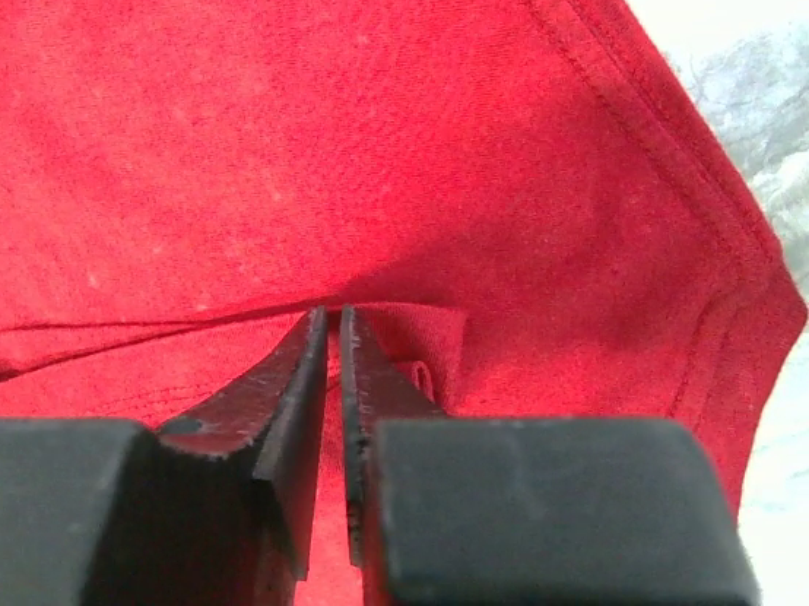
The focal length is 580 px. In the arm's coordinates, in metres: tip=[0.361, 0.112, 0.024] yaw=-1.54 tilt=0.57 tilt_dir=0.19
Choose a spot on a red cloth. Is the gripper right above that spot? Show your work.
Red cloth: at (171, 127)
Spot straight below the gripper: (337, 310)
Error right in the picture ≈ -0.043 m
Error up in the picture ≈ 0.048 m
Picture right, in the arm's axes = (cos(yaw), sin(yaw)) = (cos(-1.54), sin(-1.54)) = (0.031, -1.000)
Picture up, in the arm's axes = (-sin(yaw), cos(yaw)) = (1.000, 0.031)
Move = error right × picture right + error up × picture up = -0.043 × (0.031, -1.000) + 0.048 × (1.000, 0.031) = (0.047, 0.044) m
Goal = tip + move = (0.361, 0.112) + (0.047, 0.044) = (0.408, 0.156) m
Distance to move = √(0.047² + 0.044²) = 0.064 m
Lined up (within 0.02 m)? 0.064 ≥ 0.02, so no
